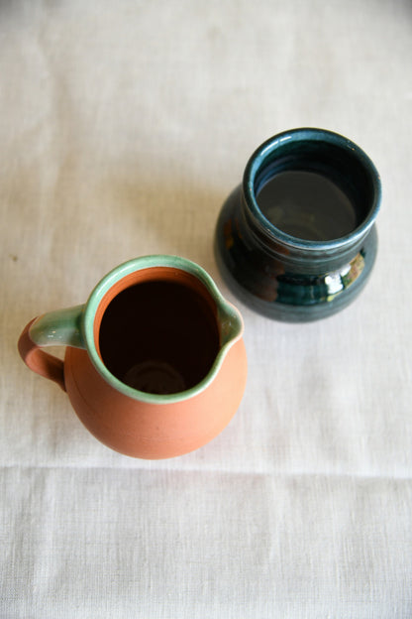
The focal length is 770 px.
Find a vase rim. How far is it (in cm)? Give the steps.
Pixel: (312, 138)
Opposite edges: (248, 162), (376, 215)
Apparent span = sqrt((376 - 248)**2 + (215 - 162)**2) = 139 px
Actual span ~ 7.4 cm
Depth = focal length * actual span / apparent span = 770 * 7.4 / 139 = 41.0 cm
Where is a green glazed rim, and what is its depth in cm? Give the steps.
Pixel: (153, 261)
Opposite edges: (81, 320), (242, 326)
Apparent span = sqrt((242 - 81)**2 + (326 - 320)**2) = 161 px
Actual span ~ 7.7 cm
Depth = focal length * actual span / apparent span = 770 * 7.7 / 161 = 36.8 cm
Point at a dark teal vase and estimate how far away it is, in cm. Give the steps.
Pixel: (298, 257)
Opposite edges: (270, 316), (332, 132)
Apparent span = sqrt((332 - 270)**2 + (316 - 132)**2) = 194 px
Actual span ~ 10.9 cm
Depth = focal length * actual span / apparent span = 770 * 10.9 / 194 = 43.3 cm
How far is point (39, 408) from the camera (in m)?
0.450
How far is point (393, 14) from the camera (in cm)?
55.1
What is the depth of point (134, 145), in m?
0.507
